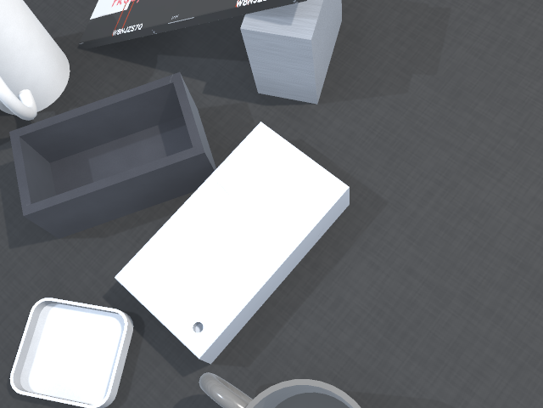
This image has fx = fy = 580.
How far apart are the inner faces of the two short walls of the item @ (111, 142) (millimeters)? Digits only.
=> 116
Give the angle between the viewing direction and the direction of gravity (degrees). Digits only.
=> 22
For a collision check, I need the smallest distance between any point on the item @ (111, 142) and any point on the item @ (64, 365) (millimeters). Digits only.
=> 47
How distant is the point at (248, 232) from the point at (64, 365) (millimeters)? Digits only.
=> 158
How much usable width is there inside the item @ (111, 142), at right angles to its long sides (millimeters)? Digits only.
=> 55
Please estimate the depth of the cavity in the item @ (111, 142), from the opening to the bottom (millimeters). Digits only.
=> 45
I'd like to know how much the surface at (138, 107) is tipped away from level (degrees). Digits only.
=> 90
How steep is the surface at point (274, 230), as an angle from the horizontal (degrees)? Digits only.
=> 0
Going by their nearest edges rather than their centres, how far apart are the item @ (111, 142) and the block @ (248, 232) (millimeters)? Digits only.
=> 6
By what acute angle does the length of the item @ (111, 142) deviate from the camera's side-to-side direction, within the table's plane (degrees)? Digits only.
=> 18
